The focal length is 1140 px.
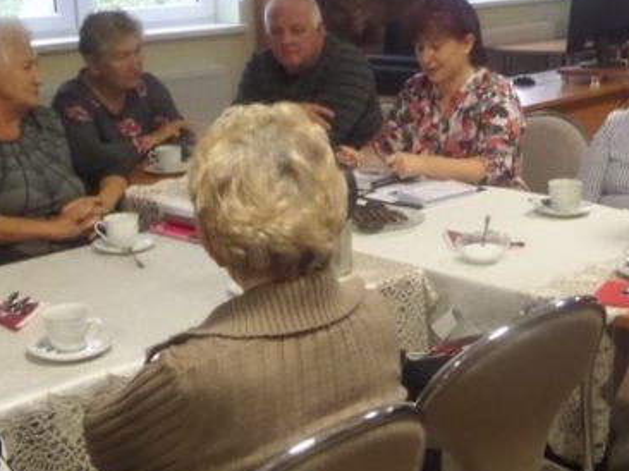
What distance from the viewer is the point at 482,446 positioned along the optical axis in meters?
1.64

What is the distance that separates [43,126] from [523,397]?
1.74 meters

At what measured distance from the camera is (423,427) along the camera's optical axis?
1.39 metres

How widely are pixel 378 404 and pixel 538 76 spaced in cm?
408

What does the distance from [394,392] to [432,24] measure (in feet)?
5.74

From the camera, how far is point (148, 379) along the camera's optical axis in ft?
4.37

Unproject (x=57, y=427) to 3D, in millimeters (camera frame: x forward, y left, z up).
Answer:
(1617, 366, -274)

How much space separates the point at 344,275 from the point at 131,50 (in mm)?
1657

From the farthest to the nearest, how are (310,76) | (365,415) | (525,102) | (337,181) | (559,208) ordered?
(525,102) > (310,76) > (559,208) > (337,181) > (365,415)

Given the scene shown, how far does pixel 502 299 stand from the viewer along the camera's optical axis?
206 centimetres

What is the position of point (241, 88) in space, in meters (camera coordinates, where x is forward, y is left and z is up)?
(3.77, 0.24, 0.48)

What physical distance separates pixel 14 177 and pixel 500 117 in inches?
49.9

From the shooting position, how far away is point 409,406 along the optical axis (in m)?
1.33

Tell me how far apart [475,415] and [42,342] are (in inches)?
26.5

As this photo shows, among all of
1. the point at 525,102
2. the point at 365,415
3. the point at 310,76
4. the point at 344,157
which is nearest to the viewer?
the point at 365,415

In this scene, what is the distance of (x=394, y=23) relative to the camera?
5404 mm

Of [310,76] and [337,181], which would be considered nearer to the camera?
[337,181]

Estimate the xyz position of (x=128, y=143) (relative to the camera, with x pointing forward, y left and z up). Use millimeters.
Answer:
(3417, 554, 272)

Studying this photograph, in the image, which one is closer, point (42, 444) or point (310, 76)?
point (42, 444)

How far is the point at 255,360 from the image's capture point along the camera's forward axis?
4.44 feet

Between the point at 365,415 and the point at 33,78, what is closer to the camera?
the point at 365,415

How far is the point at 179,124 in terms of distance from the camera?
12.0ft

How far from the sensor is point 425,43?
3.08 meters
